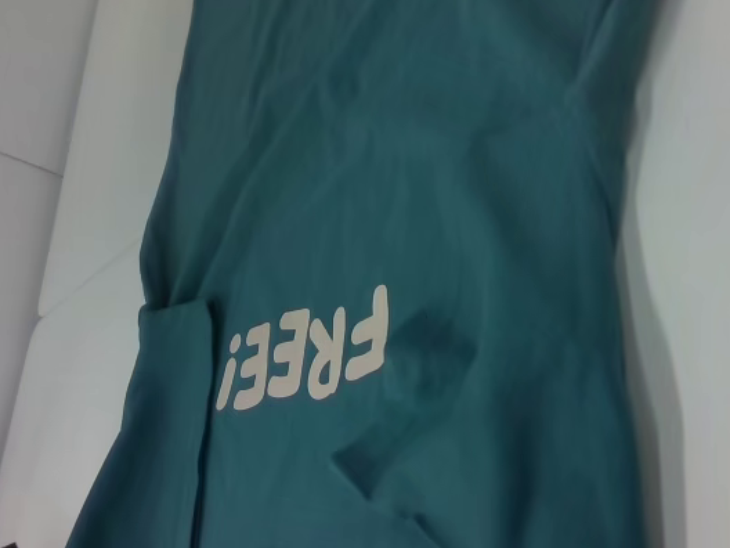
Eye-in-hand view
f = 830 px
the depth at the shirt at (419, 172)? [metres]
0.436

Say which is more distant from the camera: the spot at pixel (660, 289) or the spot at pixel (86, 123).
spot at pixel (86, 123)

Distance of the spot at pixel (526, 288) from the lens? [metres]
0.323

